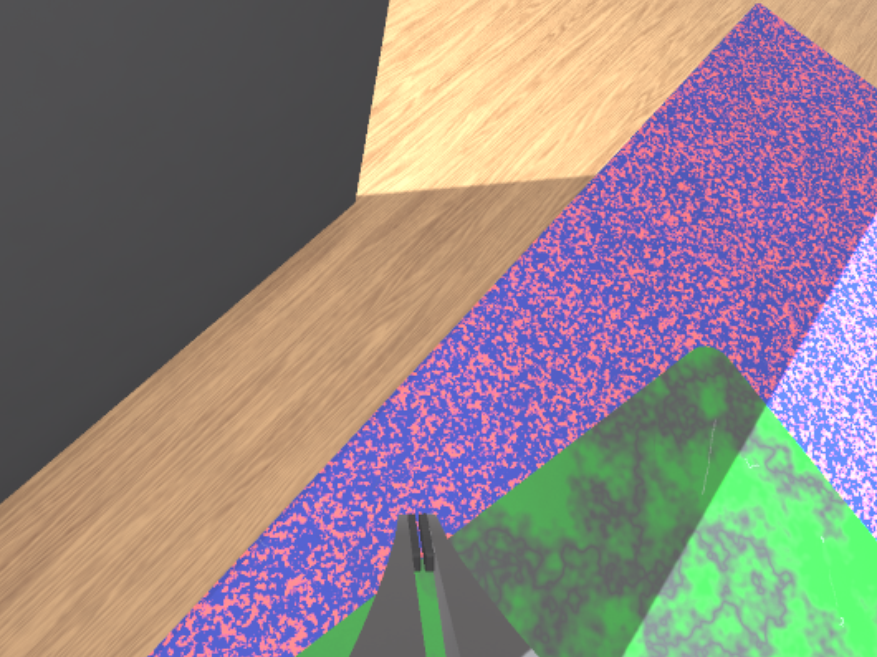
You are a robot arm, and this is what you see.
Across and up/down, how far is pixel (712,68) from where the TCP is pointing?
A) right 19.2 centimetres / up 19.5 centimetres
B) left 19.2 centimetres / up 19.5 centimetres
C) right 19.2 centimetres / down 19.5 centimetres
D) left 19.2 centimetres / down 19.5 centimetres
A
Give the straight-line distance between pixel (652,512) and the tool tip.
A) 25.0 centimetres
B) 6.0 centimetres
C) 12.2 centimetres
C
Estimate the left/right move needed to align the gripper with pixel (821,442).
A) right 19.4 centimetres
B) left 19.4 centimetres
A
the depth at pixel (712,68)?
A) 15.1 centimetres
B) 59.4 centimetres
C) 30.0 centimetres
C
